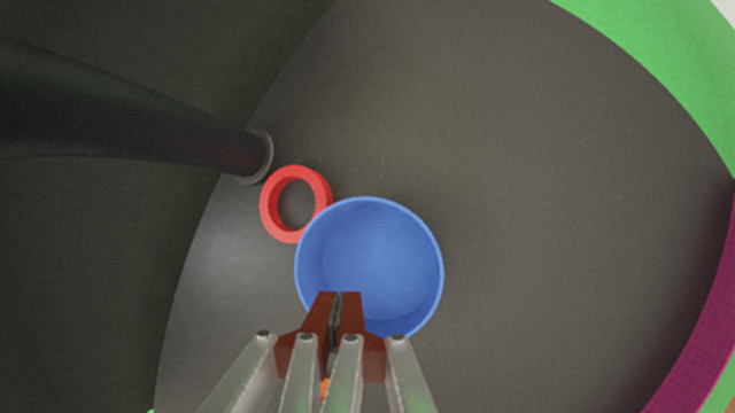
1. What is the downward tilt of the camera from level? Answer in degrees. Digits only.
76
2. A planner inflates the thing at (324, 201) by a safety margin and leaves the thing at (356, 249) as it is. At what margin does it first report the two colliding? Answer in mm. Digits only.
7
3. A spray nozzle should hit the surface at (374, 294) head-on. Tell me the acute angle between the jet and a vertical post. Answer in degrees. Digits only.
0
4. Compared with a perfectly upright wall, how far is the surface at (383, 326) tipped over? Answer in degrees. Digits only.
4
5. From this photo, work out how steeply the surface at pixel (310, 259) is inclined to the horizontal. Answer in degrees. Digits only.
88
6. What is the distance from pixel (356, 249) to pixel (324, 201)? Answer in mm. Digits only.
74
